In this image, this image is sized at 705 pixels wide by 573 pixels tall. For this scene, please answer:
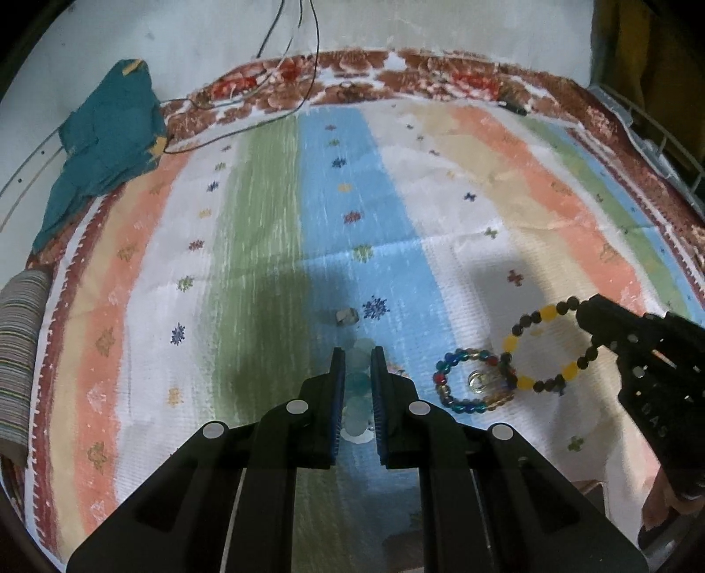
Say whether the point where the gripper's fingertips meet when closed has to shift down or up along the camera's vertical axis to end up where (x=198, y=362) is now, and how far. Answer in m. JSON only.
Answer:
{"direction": "down", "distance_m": 0.028}

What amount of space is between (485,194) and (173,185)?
1.573 feet

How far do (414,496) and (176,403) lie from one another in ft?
0.668

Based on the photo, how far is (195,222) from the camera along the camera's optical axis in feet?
0.979

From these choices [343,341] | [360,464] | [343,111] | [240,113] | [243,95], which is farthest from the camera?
[243,95]

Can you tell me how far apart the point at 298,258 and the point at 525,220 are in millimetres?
269

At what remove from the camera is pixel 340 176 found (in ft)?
1.089

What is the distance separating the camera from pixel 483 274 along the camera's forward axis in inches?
9.44

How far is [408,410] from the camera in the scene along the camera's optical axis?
0.072 metres

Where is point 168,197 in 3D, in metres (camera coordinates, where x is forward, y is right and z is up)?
(0.337, -0.300, 0.148)

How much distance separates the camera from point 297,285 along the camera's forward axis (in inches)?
9.65

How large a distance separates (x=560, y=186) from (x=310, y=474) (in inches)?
19.69

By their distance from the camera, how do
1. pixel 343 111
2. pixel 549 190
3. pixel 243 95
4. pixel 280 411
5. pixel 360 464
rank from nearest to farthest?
pixel 280 411 → pixel 360 464 → pixel 549 190 → pixel 343 111 → pixel 243 95

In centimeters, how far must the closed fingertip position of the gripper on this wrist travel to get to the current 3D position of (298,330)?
10.3

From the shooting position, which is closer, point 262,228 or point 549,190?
point 262,228

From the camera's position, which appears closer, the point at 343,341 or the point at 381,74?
the point at 343,341

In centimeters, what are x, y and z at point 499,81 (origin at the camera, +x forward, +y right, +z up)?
(54.1, 42.3, 62.2)

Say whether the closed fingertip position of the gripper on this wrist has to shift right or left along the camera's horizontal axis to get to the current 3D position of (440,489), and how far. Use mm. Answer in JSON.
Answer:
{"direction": "right", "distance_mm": 17}

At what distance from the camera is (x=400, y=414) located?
73 mm

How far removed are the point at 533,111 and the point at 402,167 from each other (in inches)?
23.25

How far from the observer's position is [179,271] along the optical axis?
0.840 feet

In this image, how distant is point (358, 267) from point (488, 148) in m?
0.337

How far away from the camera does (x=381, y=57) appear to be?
0.556 meters

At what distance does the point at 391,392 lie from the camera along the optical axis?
8.3 cm

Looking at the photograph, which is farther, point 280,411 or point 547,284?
point 547,284

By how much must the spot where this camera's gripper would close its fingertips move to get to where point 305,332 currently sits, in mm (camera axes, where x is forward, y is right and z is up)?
(90, -43, 1)

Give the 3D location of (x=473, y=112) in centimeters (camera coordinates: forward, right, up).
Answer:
(46.4, 25.8, 39.4)
